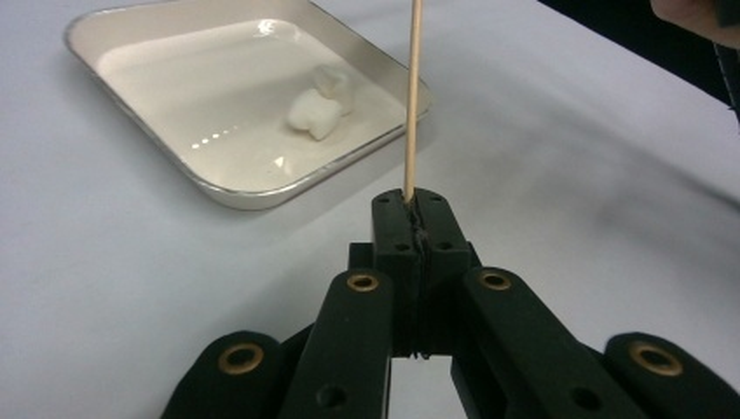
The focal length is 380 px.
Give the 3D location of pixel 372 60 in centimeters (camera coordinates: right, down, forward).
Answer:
(0.2, -9.7, 24.5)

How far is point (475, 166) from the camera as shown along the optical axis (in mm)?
225

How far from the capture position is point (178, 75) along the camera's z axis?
0.679 ft

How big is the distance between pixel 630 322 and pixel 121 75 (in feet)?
0.93

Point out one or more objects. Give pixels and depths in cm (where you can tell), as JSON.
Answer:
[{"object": "pale table", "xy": [566, 157], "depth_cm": 25.6}, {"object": "thin wooden skewer", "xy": [412, 96]}, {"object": "shallow white tray", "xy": [217, 187], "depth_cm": 14.8}]

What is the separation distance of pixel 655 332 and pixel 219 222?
20.8cm

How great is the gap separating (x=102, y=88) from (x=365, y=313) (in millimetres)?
176

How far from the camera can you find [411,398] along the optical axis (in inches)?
5.28

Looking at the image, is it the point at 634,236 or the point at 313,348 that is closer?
the point at 313,348

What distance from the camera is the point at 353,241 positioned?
16.9 centimetres

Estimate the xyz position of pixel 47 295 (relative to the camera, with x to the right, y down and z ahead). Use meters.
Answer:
(-0.107, 0.029, 0.125)

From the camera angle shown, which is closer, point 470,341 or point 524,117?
point 470,341

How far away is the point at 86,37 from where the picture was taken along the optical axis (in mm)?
189

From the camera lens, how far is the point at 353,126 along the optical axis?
21.7cm

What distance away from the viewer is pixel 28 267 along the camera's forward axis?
129 millimetres

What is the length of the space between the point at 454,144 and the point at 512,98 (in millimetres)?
90

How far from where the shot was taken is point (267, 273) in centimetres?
15.0

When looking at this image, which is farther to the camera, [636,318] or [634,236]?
[634,236]
